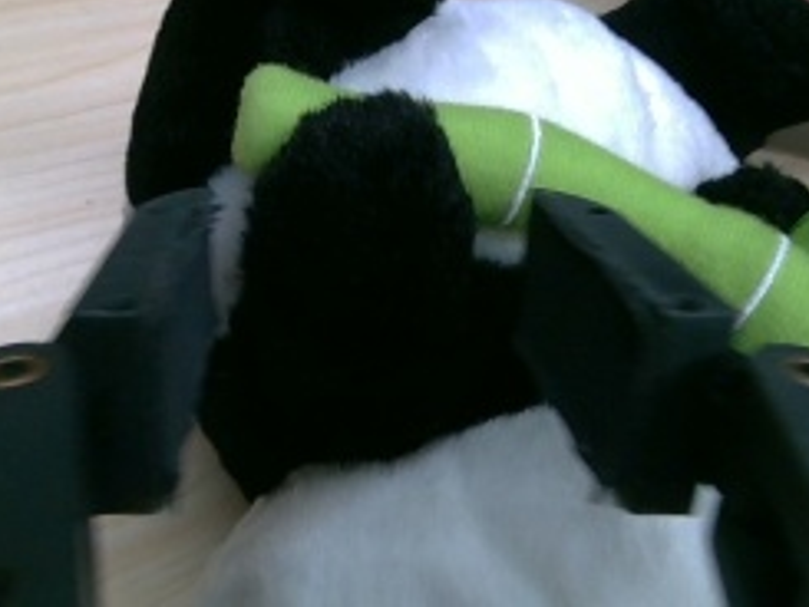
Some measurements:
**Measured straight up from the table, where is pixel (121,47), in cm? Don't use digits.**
zero centimetres

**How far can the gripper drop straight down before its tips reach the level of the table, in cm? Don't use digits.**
nine centimetres

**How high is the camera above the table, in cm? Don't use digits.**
nineteen centimetres

